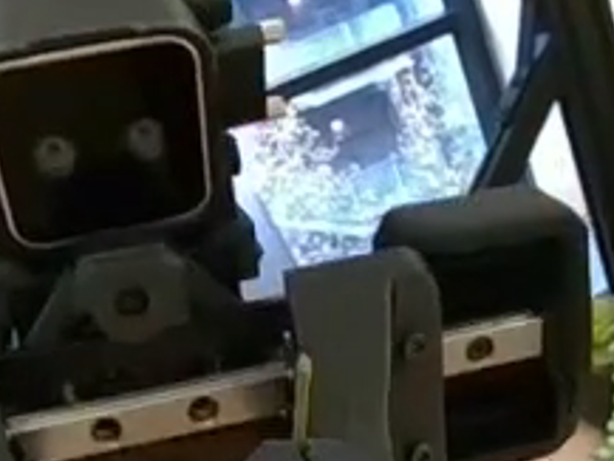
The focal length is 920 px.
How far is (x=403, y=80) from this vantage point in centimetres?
334.7

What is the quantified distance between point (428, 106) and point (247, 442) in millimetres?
3257

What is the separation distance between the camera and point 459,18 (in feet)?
10.94

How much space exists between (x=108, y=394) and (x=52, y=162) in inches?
1.92

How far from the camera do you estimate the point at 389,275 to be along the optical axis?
0.18 metres

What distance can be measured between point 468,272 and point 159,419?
0.236ft

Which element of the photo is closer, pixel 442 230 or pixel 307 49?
pixel 442 230

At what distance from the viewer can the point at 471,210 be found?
0.20 meters

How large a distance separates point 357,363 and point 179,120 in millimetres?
62

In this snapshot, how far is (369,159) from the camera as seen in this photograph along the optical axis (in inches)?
131.65

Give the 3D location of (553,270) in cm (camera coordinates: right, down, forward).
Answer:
(5.2, 0.9, 20.1)

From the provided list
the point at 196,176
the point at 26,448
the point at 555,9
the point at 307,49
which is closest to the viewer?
the point at 26,448

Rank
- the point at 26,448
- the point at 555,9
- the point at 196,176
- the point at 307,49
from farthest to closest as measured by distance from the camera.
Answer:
the point at 307,49, the point at 555,9, the point at 196,176, the point at 26,448

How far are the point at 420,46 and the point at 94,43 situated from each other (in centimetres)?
326.0

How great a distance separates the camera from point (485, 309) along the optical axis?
0.20 metres

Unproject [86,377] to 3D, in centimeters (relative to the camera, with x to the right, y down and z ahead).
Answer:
(-4.6, 3.0, 18.3)

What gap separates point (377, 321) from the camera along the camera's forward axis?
17.6cm

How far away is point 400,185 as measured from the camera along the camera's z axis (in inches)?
133.07

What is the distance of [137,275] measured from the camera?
18.3 centimetres

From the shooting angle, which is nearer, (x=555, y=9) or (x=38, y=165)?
(x=38, y=165)

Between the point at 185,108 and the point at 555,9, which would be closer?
the point at 185,108

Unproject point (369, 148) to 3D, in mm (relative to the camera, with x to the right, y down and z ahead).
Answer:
(209, -284, 3339)

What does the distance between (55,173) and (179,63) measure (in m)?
0.03
